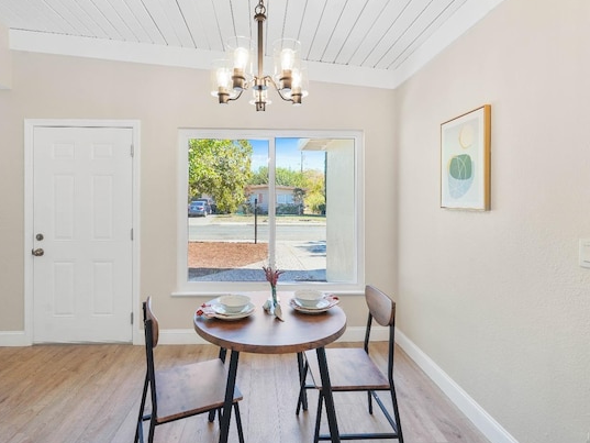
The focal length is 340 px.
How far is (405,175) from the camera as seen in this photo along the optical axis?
3120 millimetres

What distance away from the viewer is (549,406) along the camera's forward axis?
1648mm

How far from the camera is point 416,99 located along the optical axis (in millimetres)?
2900

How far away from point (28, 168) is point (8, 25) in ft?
4.05

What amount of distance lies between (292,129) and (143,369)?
7.92 feet

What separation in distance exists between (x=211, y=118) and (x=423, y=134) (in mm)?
1833

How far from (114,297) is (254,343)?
7.22 ft

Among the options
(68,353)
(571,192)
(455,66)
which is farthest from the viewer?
(68,353)

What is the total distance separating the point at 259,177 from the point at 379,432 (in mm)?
2227

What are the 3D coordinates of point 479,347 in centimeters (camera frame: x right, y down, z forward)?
(109, 75, 213)

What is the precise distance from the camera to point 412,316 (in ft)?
9.84

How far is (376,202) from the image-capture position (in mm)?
3324

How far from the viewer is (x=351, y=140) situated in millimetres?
3369

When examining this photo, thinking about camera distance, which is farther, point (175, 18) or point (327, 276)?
point (327, 276)

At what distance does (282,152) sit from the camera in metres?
3.30

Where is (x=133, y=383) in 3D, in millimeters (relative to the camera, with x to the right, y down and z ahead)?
(-1182, 1178, 2455)

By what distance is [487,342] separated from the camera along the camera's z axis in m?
2.06

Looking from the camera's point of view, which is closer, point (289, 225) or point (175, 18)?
point (175, 18)

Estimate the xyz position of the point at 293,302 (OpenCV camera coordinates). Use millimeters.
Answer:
(-10, 456, 1944)

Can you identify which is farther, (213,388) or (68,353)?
(68,353)

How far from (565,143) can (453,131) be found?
0.84 m

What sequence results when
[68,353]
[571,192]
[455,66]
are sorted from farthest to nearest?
[68,353]
[455,66]
[571,192]

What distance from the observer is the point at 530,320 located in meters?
1.76
